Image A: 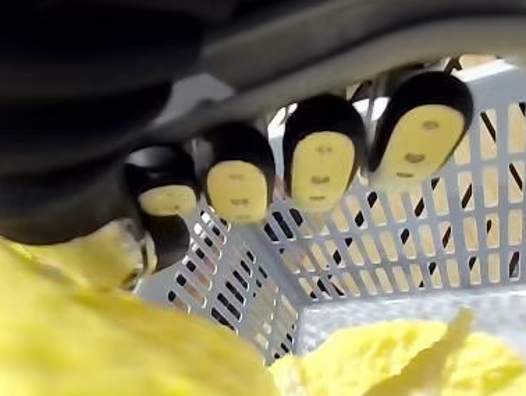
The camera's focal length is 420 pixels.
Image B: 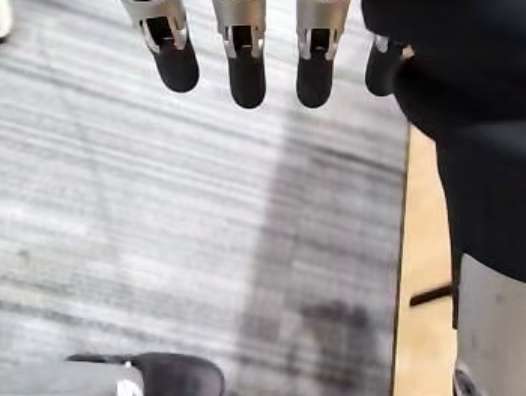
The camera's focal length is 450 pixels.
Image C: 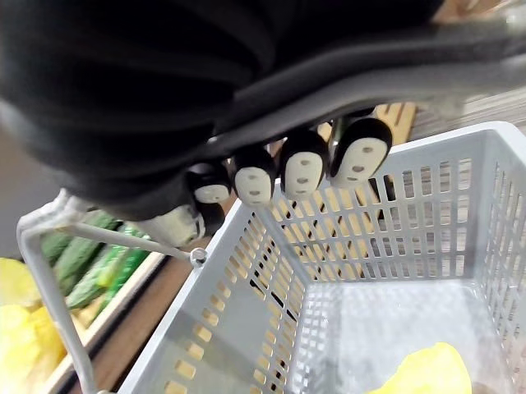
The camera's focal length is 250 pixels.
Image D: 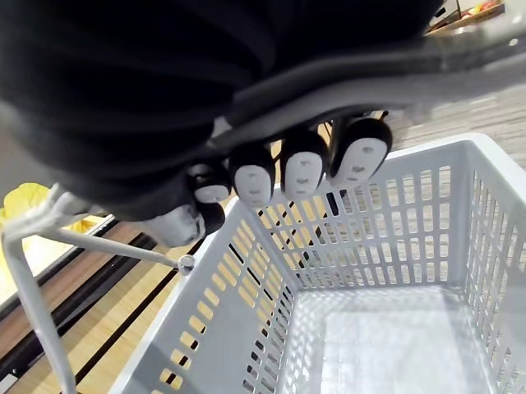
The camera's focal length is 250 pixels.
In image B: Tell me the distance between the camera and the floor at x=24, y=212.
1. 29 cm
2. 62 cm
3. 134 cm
2.
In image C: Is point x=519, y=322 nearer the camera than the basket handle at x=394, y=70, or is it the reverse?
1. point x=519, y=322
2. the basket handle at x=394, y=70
2.
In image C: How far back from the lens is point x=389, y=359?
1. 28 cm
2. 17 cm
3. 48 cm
1.
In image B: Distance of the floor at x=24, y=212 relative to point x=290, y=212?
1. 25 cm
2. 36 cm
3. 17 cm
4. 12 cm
2.
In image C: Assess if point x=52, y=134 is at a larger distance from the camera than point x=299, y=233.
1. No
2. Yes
1.
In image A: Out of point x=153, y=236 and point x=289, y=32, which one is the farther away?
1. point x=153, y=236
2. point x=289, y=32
1.
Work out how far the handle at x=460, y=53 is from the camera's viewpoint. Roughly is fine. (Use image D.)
6 cm
